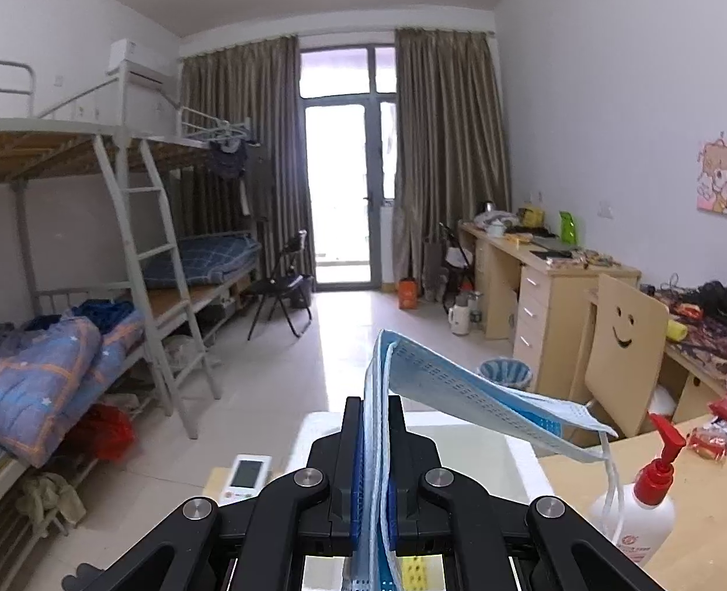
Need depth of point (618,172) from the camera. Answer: 153.0 cm.
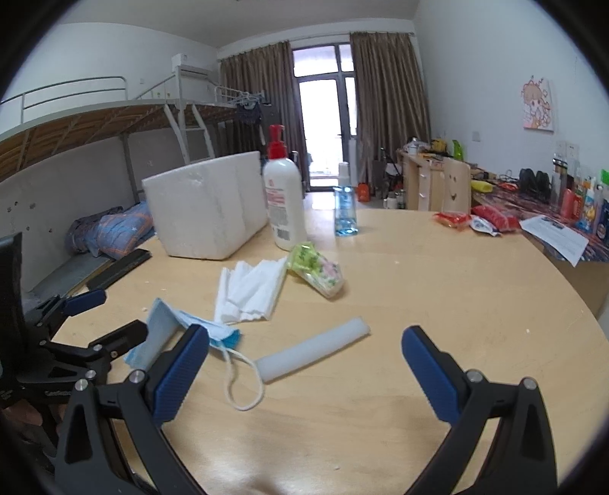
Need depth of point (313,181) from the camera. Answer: 387.1 cm.
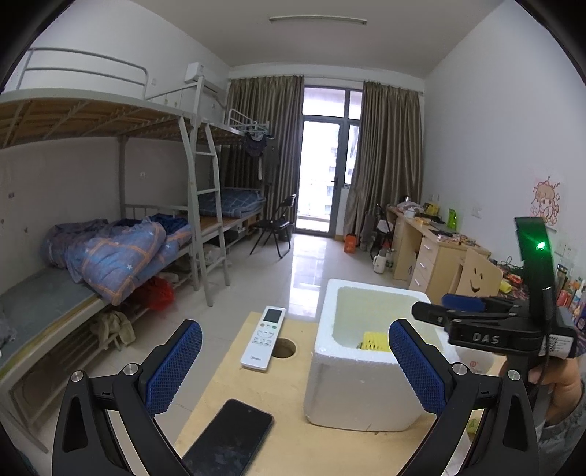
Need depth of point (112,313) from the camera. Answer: 109.4 cm.
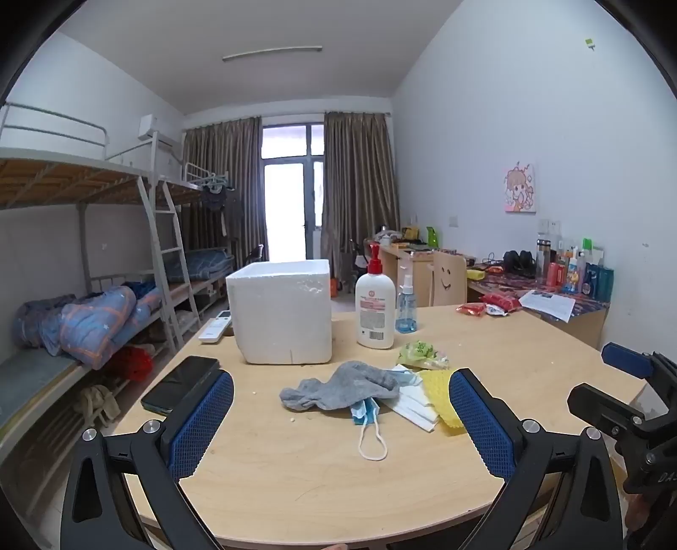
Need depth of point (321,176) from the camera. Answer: 372.5 cm.
